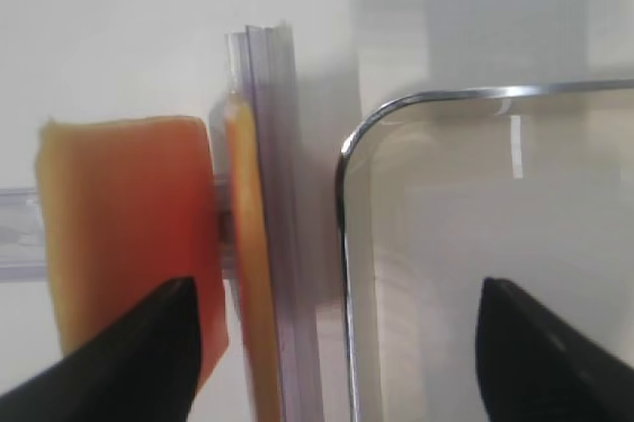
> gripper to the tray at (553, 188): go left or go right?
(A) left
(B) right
B
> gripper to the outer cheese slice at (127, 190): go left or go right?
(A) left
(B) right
A
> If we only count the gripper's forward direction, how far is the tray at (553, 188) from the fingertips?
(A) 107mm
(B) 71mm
B
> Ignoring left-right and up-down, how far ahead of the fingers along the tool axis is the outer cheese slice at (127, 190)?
12mm
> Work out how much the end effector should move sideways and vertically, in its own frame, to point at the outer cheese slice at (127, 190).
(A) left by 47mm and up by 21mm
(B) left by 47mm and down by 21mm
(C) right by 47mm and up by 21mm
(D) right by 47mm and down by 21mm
A
